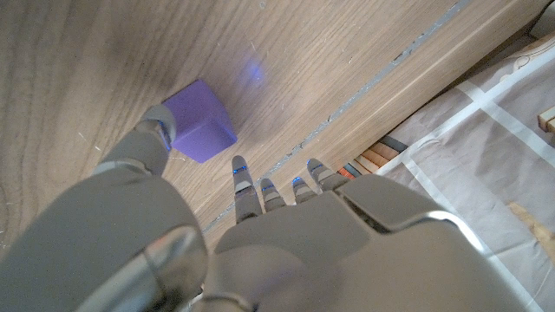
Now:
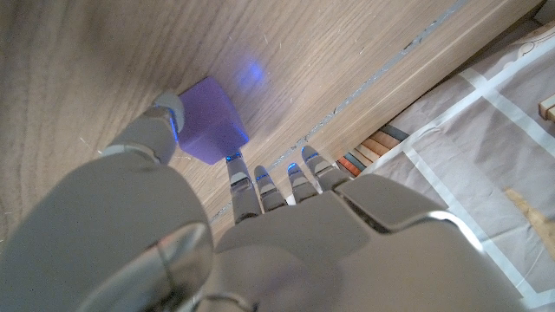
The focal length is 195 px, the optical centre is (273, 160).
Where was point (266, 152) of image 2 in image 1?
[261, 158]
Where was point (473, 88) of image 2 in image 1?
[471, 100]
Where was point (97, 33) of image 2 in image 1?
[95, 36]
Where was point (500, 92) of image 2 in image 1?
[498, 104]
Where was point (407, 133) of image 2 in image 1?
[406, 145]
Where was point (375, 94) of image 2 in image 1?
[370, 104]
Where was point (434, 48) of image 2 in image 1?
[425, 60]
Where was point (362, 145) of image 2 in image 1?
[362, 156]
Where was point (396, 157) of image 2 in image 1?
[396, 168]
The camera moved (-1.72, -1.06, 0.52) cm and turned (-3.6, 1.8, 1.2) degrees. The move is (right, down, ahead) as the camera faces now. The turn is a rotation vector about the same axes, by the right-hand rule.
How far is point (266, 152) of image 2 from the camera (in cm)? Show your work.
In image 1: (261, 158)
Lens distortion: small
Without the rotation = (261, 158) rotated by (3.6, -1.8, -1.2) degrees = (255, 146)
Shift in x = 255 - 266 = -11 px
Pixels from centre = 255 - 273 = -18 px
Depth = (focal length * move right - pixels from centre * move ahead) / shift = (195 * (-1.72) - (-18) * 0.52) / (-11) = (-335.4 - (-9.36)) / (-11) = -326.04 / (-11) = 29.6 cm
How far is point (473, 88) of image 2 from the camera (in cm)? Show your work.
In image 1: (471, 100)
Lens distortion: small, but non-square pixels can throw off triangulation
Depth by eye: about 36.8 cm
